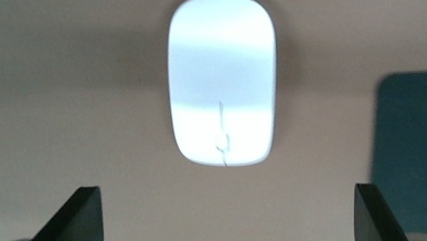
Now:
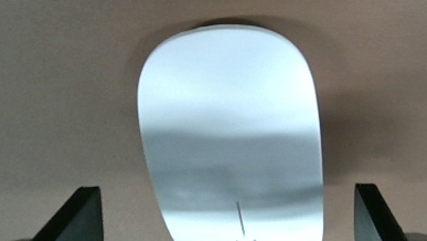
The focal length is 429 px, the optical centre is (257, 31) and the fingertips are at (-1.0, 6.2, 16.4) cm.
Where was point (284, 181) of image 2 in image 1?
[251, 93]
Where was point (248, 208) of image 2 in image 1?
[228, 105]
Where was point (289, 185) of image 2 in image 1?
[254, 95]
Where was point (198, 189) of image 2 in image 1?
[199, 92]
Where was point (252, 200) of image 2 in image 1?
[230, 101]
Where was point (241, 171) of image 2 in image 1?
[224, 84]
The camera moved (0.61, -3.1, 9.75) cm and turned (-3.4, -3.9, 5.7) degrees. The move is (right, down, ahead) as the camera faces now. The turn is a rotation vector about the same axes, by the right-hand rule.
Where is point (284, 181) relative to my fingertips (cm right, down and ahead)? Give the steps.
In image 1: (251, 93)
Lens distortion: small
With the camera's turn undone = (251, 93) rotated by (3.4, 3.9, -5.7) degrees = (285, 66)
Shift in y = 66 - 181 = -115 px
Pixels from centre = 66 - 31 = 35 px
Depth = (focal length * move down - pixels from centre * move ahead) / shift = (429 * (-3.1) - 35 * 9.75) / (-115) = (-1329.9 - 341.25) / (-115) = -1671.15 / (-115) = 14.5 cm
Right of the camera = (x - centre x) * depth / focal length = (284 - 257) * 14.5 / 429 = 0.9 cm
Down from the camera = (y - centre y) * depth / focal length = (181 - 31) * 14.5 / 429 = 5.1 cm
From the fingertips = (right, down, depth) - fingertips = (0.9, 5.1, 14.5) - (-1.0, 6.2, 16.4) = (1.9, -1.1, -1.9) cm
Would the fingertips close on that exact spot? maybe
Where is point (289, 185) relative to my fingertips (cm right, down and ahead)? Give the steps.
In image 1: (254, 95)
Lens distortion: small
With the camera's turn undone = (254, 95) rotated by (3.4, 3.9, -5.7) degrees = (288, 68)
Shift in y = 68 - 185 = -117 px
Pixels from centre = 68 - 31 = 37 px
Depth = (focal length * move down - pixels from centre * move ahead) / shift = (429 * (-3.1) - 37 * 9.75) / (-117) = (-1329.9 - 360.75) / (-117) = -1690.65 / (-117) = 14.5 cm
Right of the camera = (x - centre x) * depth / focal length = (289 - 257) * 14.5 / 429 = 1.1 cm
Down from the camera = (y - centre y) * depth / focal length = (185 - 31) * 14.5 / 429 = 5.2 cm
From the fingertips = (right, down, depth) - fingertips = (1.1, 5.2, 14.5) - (-1.0, 6.2, 16.4) = (2.1, -1.0, -1.9) cm
Would the fingertips close on that exact spot? maybe
